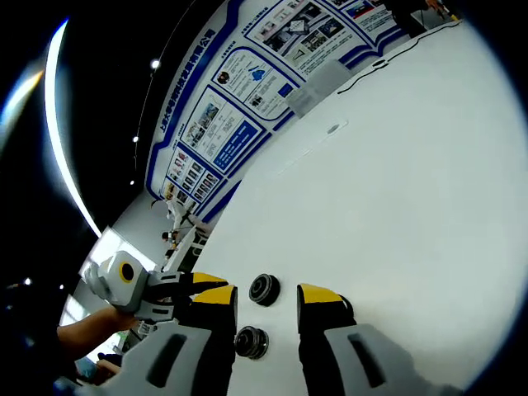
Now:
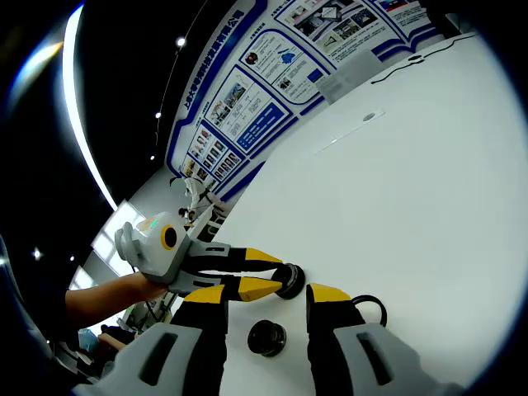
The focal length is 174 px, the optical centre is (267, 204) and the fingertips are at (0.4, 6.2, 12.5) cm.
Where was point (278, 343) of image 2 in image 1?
[261, 346]
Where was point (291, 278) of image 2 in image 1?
[266, 287]
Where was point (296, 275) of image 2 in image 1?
[271, 284]
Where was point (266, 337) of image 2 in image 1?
[250, 341]
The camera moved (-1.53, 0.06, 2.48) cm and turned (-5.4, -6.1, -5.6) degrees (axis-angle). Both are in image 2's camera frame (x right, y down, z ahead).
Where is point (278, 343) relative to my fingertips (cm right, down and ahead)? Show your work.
Match in image 1: (261, 346)
Lens distortion: too large to triangulate
Estimated depth ≈ 13.2 cm
Right of the camera ≈ 1.1 cm
Down from the camera ≈ 13.8 cm
From the fingertips = (right, down, depth) - fingertips = (1.1, 13.8, 13.2) - (0.4, 6.2, 12.5) = (0.7, 7.6, 0.7) cm
Between the fingers? no
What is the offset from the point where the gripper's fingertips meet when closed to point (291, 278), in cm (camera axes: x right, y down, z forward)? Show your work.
Match in image 1: (266, 287)
Lens distortion: too large to triangulate
Estimated depth ≈ 18.3 cm
Right of the camera ≈ 2.7 cm
Down from the camera ≈ 8.4 cm
From the fingertips = (right, down, depth) - fingertips = (2.7, 8.4, 18.3) - (0.4, 6.2, 12.5) = (2.3, 2.2, 5.8) cm
Between the fingers? no
